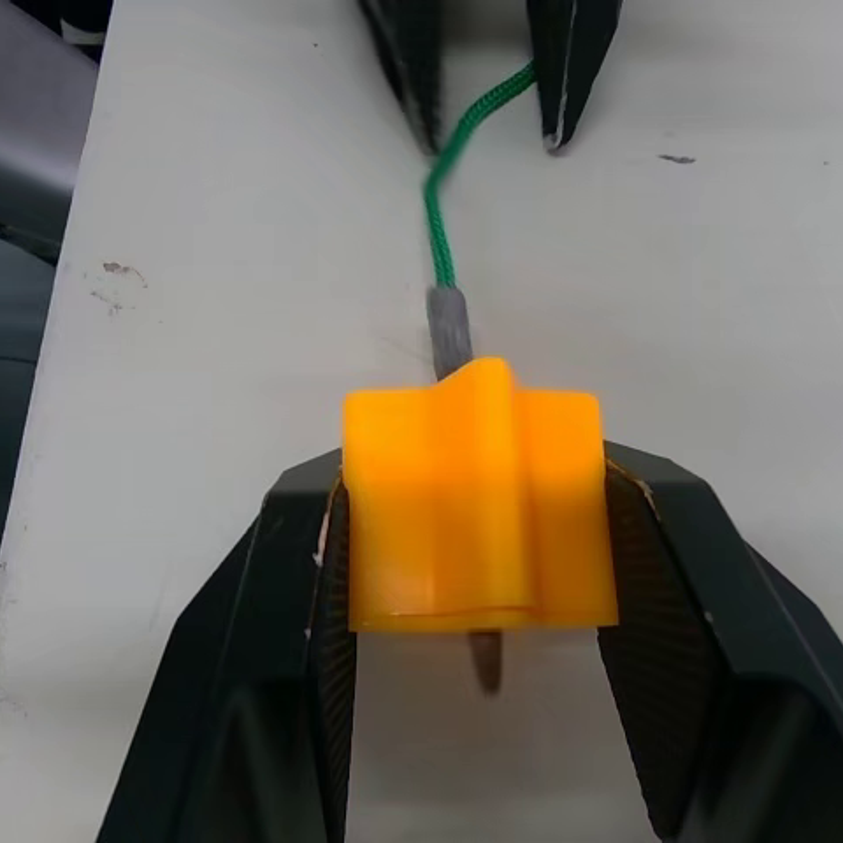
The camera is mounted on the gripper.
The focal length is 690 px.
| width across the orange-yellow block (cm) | 3.0 |
